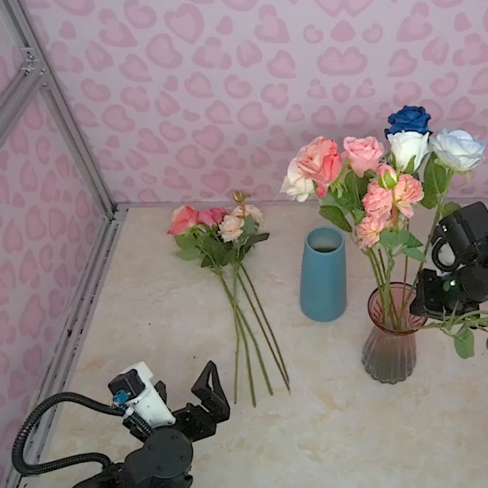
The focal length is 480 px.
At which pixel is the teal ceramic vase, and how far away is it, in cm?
(323, 279), 93.3 cm
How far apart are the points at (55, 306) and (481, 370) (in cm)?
90.2
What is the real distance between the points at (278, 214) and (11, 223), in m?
0.57
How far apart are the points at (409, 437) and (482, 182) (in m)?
0.66
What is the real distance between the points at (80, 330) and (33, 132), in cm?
41.9
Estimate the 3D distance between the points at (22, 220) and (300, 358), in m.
0.61
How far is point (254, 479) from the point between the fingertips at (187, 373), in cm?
23.9
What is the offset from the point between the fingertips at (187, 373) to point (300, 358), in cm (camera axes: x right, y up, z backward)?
16.8, -3.1, -22.8
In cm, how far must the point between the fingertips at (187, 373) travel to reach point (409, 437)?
41.4
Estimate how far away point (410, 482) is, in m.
0.82
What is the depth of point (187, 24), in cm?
92.2
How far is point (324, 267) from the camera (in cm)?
90.4
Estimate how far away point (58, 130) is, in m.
1.05
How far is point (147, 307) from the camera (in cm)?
104.4
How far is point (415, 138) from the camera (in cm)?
66.7
